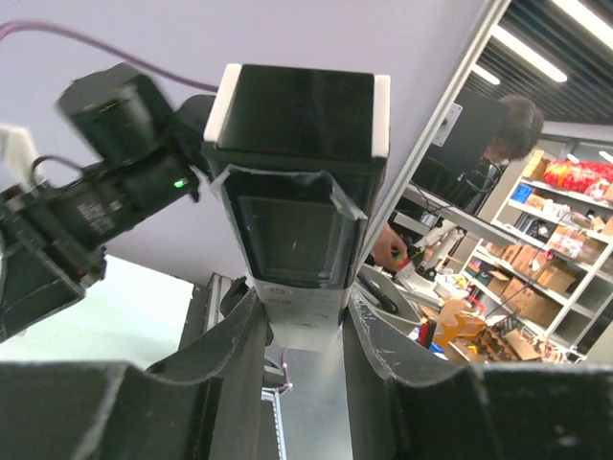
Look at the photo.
Operator: Compare point column 510, row 244 with point column 563, row 153: which one is closer to the camera?
A. point column 510, row 244 B. point column 563, row 153
Robot: A. point column 510, row 244
Operator: How far is it from point column 270, row 237 over to point column 278, row 161?
Robot: 2.4 cm
Operator: What distance separates point column 571, row 339 from the camera?
A. 1188.8 cm B. 366.3 cm C. 659.9 cm D. 203.3 cm
Robot: B. 366.3 cm
Operator: Tell me the distance from the viewpoint to point column 382, row 163.
A. 6.4 cm B. 4.0 cm
Robot: A. 6.4 cm
Operator: How far off is point column 278, row 161 from whoever took this picture?
A. 14.1 cm B. 6.5 cm
Robot: B. 6.5 cm
Operator: Say which is nearer to the lens: point column 270, row 237 or point column 477, row 224.
A. point column 477, row 224 B. point column 270, row 237
Robot: B. point column 270, row 237
Operator: So how far is point column 510, row 244 from point column 571, row 339?
A. 200.8 cm B. 115.0 cm C. 350.9 cm
Robot: C. 350.9 cm
